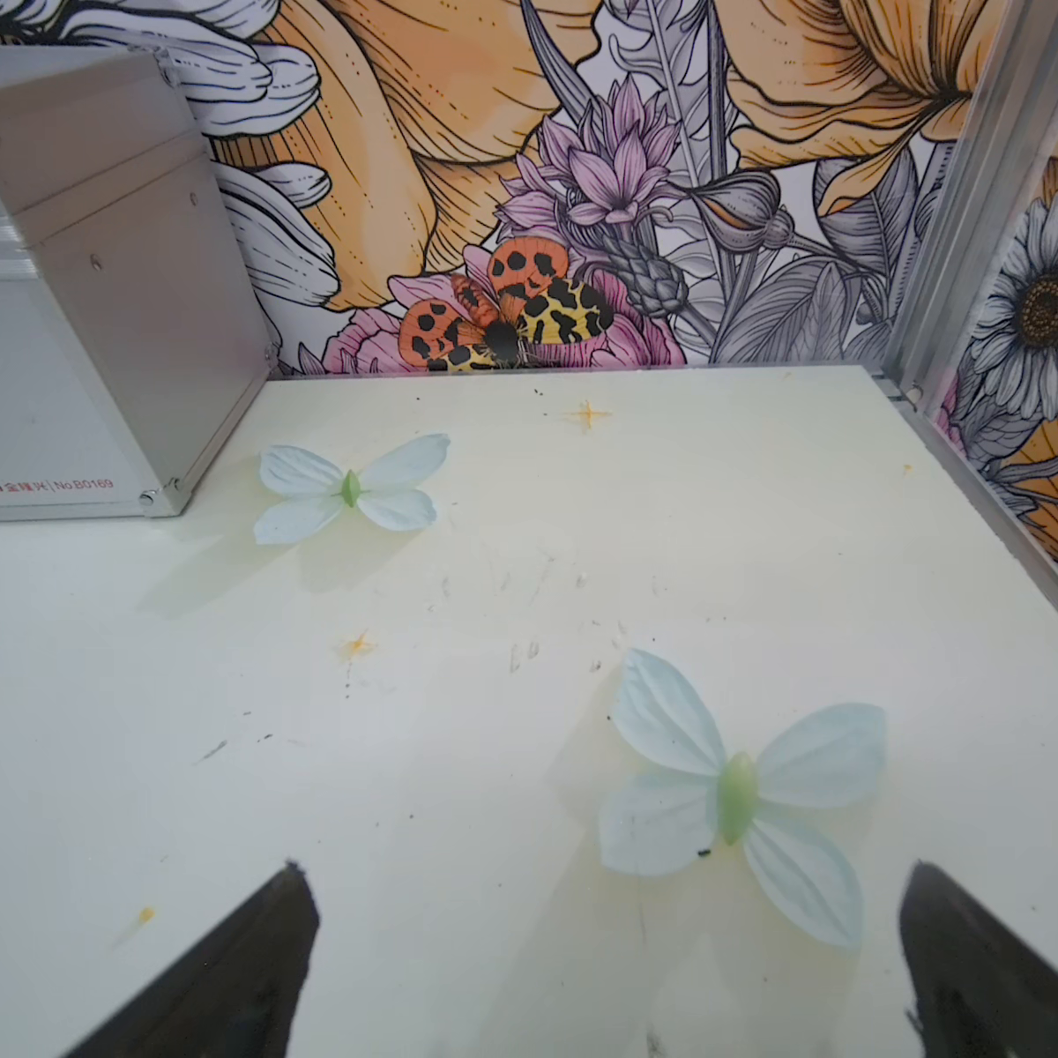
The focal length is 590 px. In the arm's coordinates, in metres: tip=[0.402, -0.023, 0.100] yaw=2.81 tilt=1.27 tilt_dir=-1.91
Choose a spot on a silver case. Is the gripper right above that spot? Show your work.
Silver case: at (18, 310)
Going straight down, the gripper lands at: (605, 1028)
Offset right in the image ≈ -0.233 m
Offset up in the image ≈ 0.194 m
Image right, in the arm's axes = (cos(yaw), sin(yaw)) = (cos(2.81), sin(2.81)) = (-0.946, 0.326)
Image up, in the arm's axes = (-sin(yaw), cos(yaw)) = (-0.326, -0.946)
Move = offset right × image right + offset up × image up = -0.233 × (-0.946, 0.326) + 0.194 × (-0.326, -0.946) = (0.157, -0.259) m
New position = tip + move = (0.402, -0.023) + (0.157, -0.259) = (0.559, -0.282) m
Distance to move = √(0.157² + (-0.259)²) = 0.303 m
Lined up (within 0.02 m)? 0.303 ≥ 0.02, so no
